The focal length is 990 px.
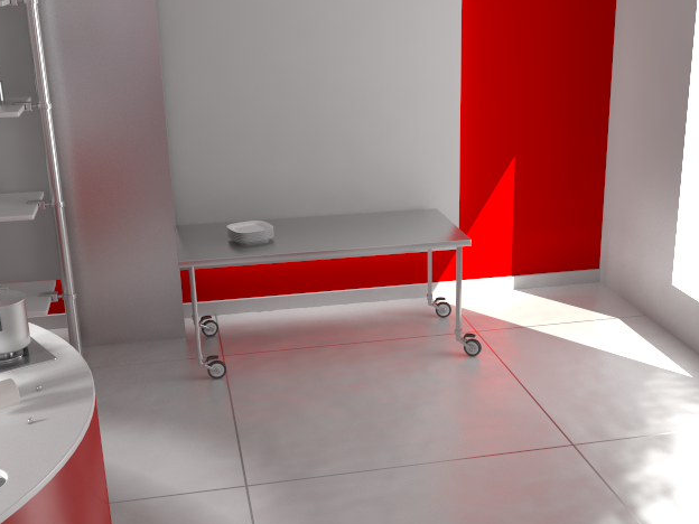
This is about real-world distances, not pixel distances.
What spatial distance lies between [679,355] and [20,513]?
4.00 metres

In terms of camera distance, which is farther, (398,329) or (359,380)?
(398,329)

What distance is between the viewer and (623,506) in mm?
3977

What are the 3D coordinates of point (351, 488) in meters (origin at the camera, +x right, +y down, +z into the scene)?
(0.01, 0.97, 4.20)

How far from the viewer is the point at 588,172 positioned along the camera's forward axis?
652 centimetres

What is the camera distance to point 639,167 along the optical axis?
606 cm

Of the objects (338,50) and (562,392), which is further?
(338,50)

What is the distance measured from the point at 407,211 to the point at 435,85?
29.6 inches

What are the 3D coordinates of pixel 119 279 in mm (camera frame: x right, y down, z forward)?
(-1311, 103, 5774)

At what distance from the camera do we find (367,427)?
475 cm

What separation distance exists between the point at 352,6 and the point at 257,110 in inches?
31.0

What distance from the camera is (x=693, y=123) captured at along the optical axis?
215 inches

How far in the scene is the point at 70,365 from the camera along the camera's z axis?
3314 millimetres

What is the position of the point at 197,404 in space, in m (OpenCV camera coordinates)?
(-0.77, 0.72, 5.05)

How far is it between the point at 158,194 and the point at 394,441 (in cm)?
207

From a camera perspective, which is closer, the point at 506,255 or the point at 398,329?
the point at 398,329

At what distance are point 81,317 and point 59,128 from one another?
108cm

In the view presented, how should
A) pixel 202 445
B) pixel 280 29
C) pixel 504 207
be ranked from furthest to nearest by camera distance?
pixel 504 207 → pixel 280 29 → pixel 202 445

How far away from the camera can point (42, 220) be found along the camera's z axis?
5671 mm

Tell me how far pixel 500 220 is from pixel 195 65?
86.5 inches

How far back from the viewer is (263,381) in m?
5.31

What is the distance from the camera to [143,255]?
576 centimetres

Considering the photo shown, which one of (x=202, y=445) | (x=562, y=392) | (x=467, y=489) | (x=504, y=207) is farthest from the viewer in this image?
(x=504, y=207)
